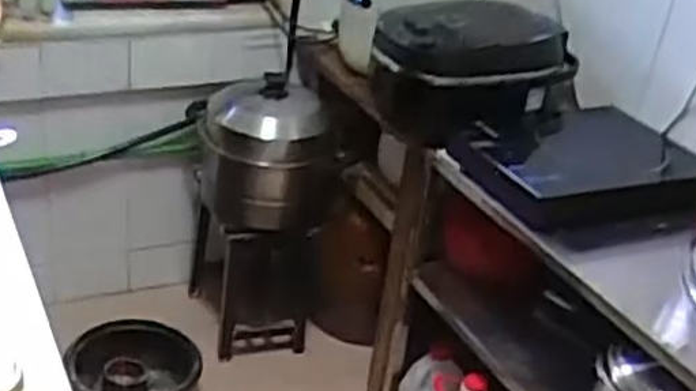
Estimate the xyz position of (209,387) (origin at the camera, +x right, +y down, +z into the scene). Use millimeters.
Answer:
(-314, 435, 1965)

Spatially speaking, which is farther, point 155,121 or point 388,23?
point 155,121

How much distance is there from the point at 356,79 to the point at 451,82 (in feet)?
1.12

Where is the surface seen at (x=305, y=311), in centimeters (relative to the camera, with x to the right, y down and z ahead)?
(-9.7, 26.4, 200.2)

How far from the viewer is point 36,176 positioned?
189.0cm

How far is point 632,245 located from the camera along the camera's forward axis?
1.43 m

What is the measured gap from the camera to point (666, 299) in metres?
1.44

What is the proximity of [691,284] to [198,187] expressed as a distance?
1198mm

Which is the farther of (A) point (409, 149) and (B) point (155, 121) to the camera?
(B) point (155, 121)

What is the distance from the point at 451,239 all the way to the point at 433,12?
1.401 ft

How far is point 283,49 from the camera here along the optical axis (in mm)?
1986

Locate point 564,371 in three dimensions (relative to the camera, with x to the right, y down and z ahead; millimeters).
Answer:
(346, 284, 1447)

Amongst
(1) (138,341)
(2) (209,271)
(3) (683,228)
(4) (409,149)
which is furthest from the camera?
(2) (209,271)

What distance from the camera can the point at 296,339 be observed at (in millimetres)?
2024

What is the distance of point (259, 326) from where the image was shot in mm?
1982

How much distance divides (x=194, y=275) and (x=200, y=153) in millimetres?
310

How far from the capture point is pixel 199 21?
1815 mm

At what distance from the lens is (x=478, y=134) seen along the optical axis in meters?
1.59

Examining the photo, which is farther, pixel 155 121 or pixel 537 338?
pixel 155 121

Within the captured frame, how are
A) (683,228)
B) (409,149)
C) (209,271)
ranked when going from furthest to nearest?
1. (209,271)
2. (409,149)
3. (683,228)

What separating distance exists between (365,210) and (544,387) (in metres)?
0.56

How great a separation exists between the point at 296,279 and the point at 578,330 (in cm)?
71.1

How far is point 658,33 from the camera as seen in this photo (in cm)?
173.4
